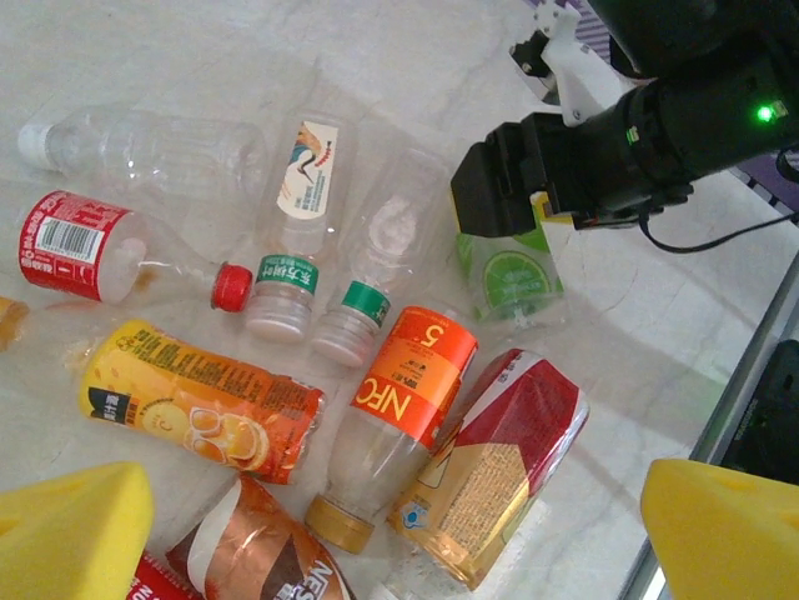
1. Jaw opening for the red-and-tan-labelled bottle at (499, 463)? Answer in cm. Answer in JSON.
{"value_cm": 5.9}
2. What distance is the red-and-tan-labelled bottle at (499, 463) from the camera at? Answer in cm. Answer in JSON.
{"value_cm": 28.4}
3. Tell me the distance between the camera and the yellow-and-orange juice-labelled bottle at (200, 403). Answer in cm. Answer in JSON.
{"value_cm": 26.6}
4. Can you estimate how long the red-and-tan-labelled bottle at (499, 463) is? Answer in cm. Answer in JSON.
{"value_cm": 13.4}
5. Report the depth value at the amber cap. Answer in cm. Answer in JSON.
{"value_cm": 27.6}
